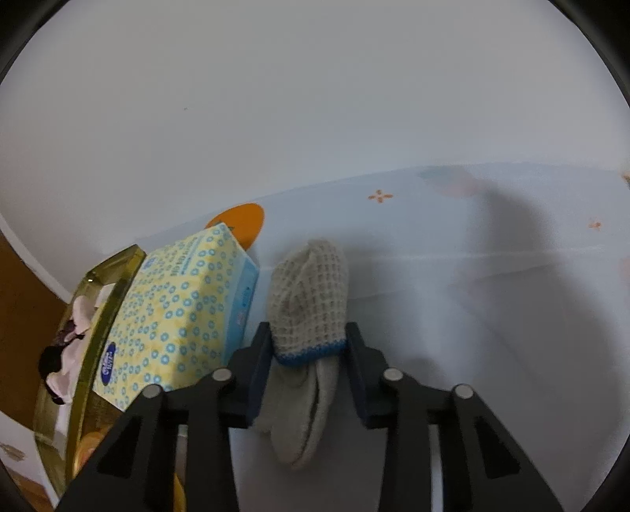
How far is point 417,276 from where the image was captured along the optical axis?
0.482ft

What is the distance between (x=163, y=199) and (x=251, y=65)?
0.684ft

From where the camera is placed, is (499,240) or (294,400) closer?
(294,400)

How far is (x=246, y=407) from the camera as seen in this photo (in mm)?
69

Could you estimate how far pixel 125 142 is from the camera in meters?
0.200

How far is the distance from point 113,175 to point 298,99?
0.896 ft

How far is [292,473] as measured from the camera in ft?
0.299

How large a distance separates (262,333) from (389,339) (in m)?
0.068

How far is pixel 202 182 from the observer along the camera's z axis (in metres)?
0.249

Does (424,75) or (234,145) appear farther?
(234,145)

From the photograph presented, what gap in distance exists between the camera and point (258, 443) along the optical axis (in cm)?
10.7

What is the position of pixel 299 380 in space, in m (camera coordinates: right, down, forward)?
(-0.005, 0.052, 0.108)

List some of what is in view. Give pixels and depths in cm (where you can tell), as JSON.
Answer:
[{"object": "white wall", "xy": [315, 99], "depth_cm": 16.8}, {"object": "grey waffle-knit sock", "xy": [307, 315], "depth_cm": 11.2}, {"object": "yellow tissue box", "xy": [173, 315]}, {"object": "clear yellow-tinted tray", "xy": [102, 315]}]

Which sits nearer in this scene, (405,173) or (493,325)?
(493,325)

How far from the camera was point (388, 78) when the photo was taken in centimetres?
14.3

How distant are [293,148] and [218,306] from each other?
0.158 m

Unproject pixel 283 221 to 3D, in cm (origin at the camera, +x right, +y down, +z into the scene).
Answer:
(-2.6, -4.7, 23.3)

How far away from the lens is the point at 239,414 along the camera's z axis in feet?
0.214
